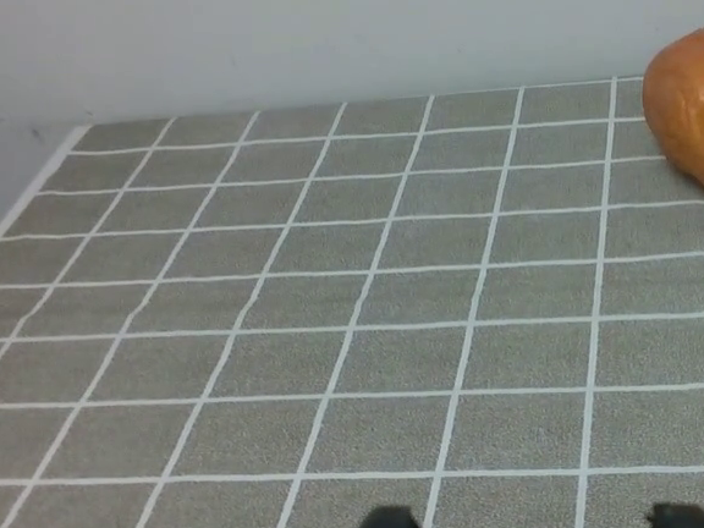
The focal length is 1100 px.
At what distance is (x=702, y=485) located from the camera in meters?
0.31

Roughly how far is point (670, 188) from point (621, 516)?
0.18m

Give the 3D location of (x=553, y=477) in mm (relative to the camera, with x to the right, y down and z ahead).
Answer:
(61, 65, 330)

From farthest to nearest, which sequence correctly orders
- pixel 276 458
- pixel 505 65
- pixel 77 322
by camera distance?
pixel 505 65, pixel 77 322, pixel 276 458

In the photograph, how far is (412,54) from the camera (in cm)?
57.3

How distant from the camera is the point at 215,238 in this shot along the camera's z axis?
48.9 cm

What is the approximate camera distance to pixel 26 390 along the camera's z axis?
0.42 meters

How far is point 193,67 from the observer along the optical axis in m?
0.60

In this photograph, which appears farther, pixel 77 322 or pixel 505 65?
pixel 505 65

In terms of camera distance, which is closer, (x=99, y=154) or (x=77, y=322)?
(x=77, y=322)

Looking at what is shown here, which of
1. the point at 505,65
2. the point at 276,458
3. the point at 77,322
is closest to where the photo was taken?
the point at 276,458

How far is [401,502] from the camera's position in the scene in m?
0.34

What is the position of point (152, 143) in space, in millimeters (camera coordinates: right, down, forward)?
(-99, -60, 580)

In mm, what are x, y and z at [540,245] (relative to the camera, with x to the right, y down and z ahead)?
(75, -8, 437)

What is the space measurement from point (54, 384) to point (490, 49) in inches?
10.80

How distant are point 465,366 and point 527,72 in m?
0.23

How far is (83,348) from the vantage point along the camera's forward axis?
0.44m

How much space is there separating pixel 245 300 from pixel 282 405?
0.07 meters

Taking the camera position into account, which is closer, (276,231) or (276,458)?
(276,458)

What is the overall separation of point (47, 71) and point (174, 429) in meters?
0.29

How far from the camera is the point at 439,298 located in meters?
0.42

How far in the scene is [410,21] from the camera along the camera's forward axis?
563 millimetres

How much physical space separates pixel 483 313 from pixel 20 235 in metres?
0.23
